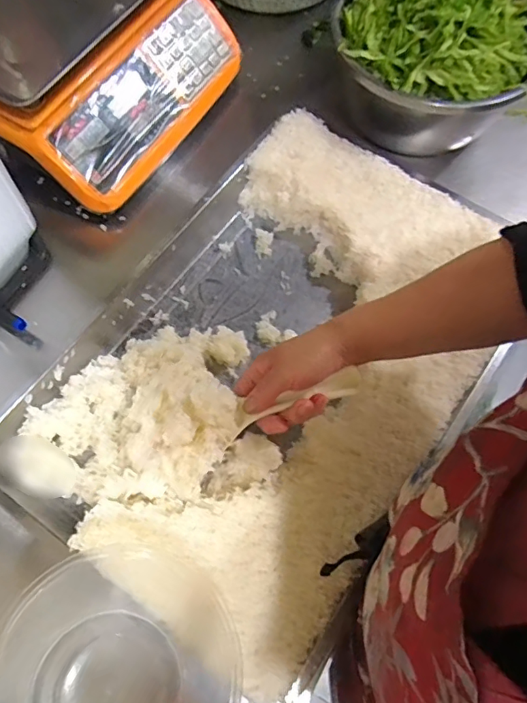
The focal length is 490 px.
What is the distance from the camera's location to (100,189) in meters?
0.624

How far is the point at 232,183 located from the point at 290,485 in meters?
0.389

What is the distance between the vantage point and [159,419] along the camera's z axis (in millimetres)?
479

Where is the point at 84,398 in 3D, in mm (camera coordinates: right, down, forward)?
(-195, 51, 527)

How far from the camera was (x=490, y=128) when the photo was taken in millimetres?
717

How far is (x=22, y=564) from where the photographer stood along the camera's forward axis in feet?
1.529

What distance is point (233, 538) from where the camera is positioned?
452mm

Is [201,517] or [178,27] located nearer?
[201,517]

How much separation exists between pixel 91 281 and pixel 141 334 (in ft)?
0.949

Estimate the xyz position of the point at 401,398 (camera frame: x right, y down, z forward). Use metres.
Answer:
(0.145, 0.050, 0.518)

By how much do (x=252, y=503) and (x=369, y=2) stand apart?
2.037ft

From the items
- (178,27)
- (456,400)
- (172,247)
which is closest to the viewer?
(456,400)

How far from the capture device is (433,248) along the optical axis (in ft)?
1.934

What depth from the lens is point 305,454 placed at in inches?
19.58

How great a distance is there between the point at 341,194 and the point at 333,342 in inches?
10.29

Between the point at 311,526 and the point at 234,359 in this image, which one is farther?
the point at 234,359

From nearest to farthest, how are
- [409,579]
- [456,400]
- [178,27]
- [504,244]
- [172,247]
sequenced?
[409,579]
[504,244]
[456,400]
[172,247]
[178,27]

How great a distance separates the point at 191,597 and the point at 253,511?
9.4 centimetres

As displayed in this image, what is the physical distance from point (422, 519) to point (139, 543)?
0.939ft

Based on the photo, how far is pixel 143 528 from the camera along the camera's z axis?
453mm

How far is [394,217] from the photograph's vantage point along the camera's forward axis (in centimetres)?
60.8

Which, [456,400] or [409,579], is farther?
[456,400]

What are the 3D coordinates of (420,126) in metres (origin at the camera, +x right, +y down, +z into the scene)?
(0.203, -0.291, 0.662)
